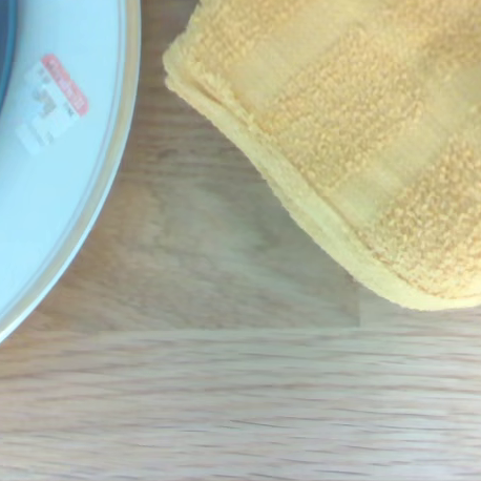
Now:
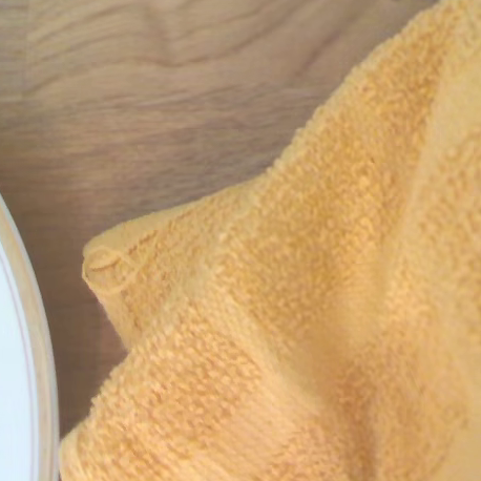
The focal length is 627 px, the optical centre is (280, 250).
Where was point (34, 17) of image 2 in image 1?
out of view
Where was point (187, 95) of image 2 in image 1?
out of view
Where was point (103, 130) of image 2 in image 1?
out of view
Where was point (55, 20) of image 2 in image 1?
out of view
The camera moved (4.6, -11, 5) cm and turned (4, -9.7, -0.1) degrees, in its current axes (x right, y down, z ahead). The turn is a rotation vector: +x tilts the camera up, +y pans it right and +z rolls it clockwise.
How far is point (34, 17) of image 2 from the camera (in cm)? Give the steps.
In image 1: out of view, so can't triangulate
Depth by eye ≈ 20.0 cm
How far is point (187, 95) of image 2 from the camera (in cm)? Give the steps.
In image 1: out of view, so can't triangulate
Depth by eye ≈ 18.9 cm
